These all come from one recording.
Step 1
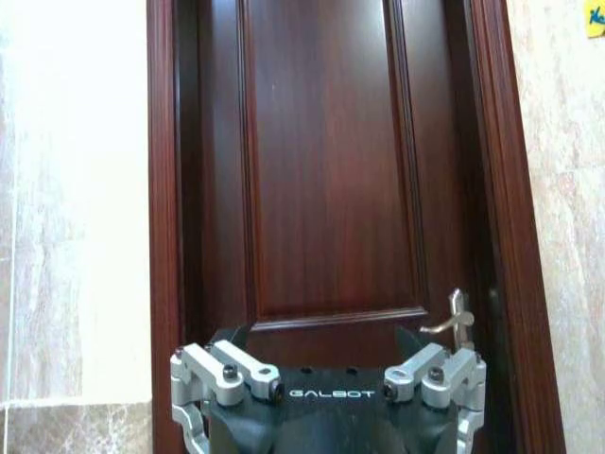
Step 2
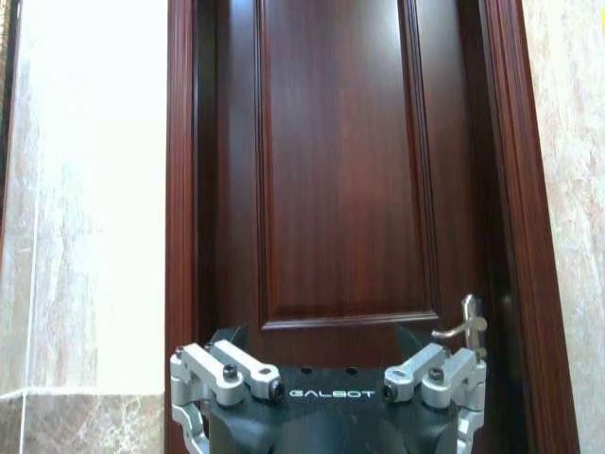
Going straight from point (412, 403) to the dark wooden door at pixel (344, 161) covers 71.0 centimeters.
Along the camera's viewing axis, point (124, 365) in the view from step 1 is 74.2 centimeters out.
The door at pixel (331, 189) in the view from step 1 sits 79.7 centimeters from the camera.
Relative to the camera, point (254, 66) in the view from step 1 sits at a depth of 84.5 centimeters.
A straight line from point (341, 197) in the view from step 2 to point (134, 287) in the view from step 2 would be 55.8 centimeters long.
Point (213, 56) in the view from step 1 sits 86.7 centimeters from the camera.
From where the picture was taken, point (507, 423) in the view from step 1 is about 63.2 centimeters away.
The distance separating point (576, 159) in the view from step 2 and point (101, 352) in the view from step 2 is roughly 113.6 centimeters.
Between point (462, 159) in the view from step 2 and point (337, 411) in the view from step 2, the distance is 75.6 centimeters.
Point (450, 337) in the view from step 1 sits 71.3 centimeters from the camera.
